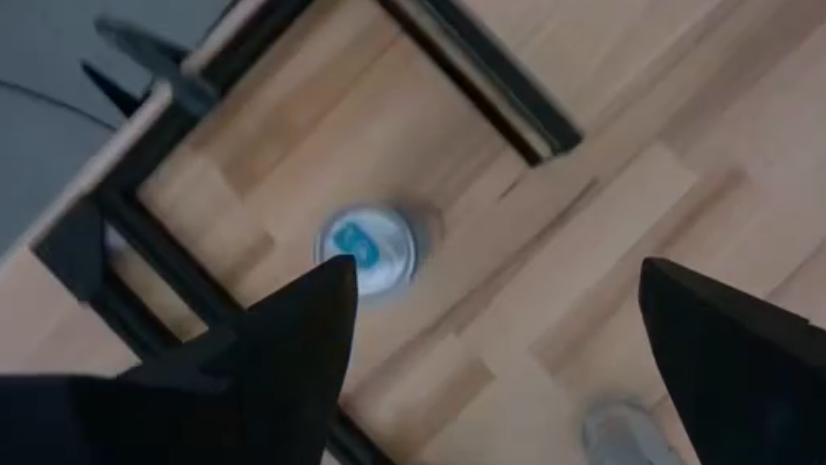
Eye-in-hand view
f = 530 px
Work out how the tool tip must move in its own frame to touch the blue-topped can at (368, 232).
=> 2.2 inches left, 2.0 inches down, 5.7 inches forward
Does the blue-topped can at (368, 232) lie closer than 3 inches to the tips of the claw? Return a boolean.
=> false
